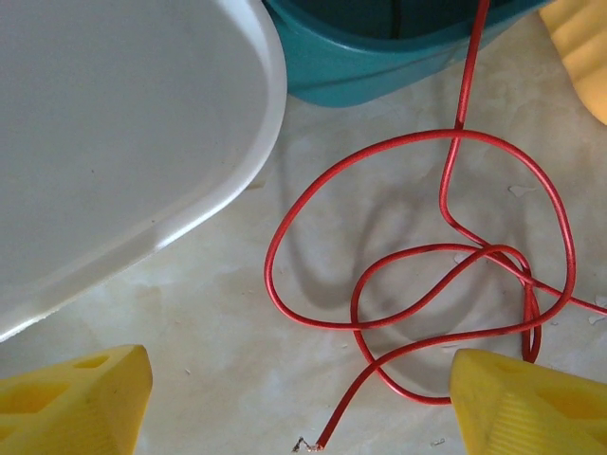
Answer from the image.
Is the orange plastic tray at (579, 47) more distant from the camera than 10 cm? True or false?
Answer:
true
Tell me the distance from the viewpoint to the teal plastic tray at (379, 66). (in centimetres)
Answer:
13.5 cm
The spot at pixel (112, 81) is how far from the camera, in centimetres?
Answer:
16.7 cm
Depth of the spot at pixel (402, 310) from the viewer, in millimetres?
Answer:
175 mm
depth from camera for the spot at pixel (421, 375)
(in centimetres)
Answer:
17.1 cm
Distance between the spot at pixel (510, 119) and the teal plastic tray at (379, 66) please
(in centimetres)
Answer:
11.1 cm
